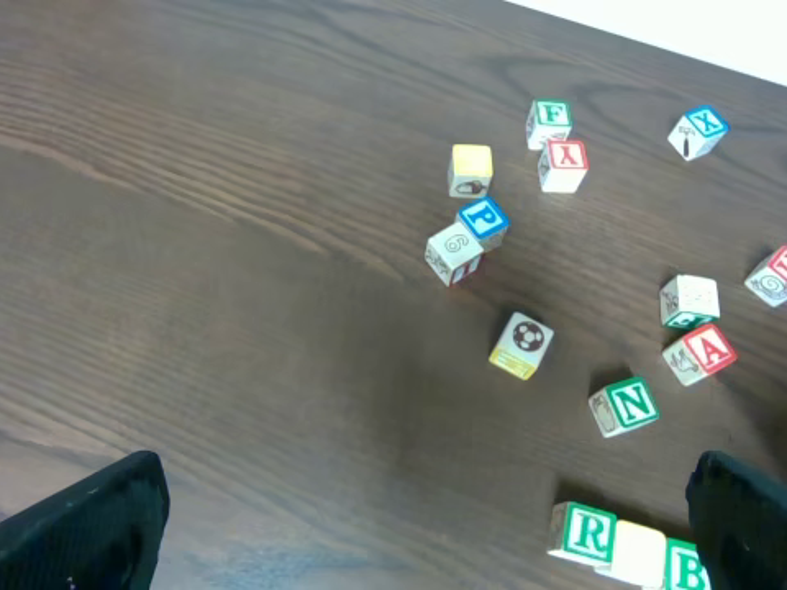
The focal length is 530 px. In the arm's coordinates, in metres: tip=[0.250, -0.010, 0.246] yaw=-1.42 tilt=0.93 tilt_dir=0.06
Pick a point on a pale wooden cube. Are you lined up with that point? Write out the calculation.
Pale wooden cube: pixel (527, 336)
Where the gripper would land if it went straight down: (372, 539)
Gap right in the image ≈ 0.096 m
Gap up in the image ≈ 0.124 m
Image right, in the arm's axes = (cos(yaw), sin(yaw)) = (cos(-1.42), sin(-1.42)) = (0.150, -0.989)
Image up, in the arm's axes = (-sin(yaw), cos(yaw)) = (0.989, 0.150)
Move = gap right × image right + gap up × image up = 0.096 × (0.150, -0.989) + 0.124 × (0.989, 0.150) = (0.137, -0.076) m
Goal = tip + move = (0.250, -0.010) + (0.137, -0.076) = (0.387, -0.086) m
Length of the move = √(0.137² + (-0.076)²) = 0.157 m
Lined up (within 0.02 m)? 0.157 ≥ 0.02, so no
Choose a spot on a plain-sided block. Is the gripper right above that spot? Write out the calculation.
Plain-sided block: pixel (687, 294)
Where the gripper would land if it went straight down: (372, 539)
Gap right in the image ≈ 0.217 m
Gap up in the image ≈ 0.162 m
Image right, in the arm's axes = (cos(yaw), sin(yaw)) = (cos(-1.42), sin(-1.42)) = (0.150, -0.989)
Image up, in the arm's axes = (-sin(yaw), cos(yaw)) = (0.989, 0.150)
Move = gap right × image right + gap up × image up = 0.217 × (0.150, -0.989) + 0.162 × (0.989, 0.150) = (0.193, -0.190) m
Goal = tip + move = (0.250, -0.010) + (0.193, -0.190) = (0.443, -0.200) m
Length of the move = √(0.193² + (-0.190)²) = 0.271 m
Lined up (within 0.02 m)? 0.271 ≥ 0.02, so no
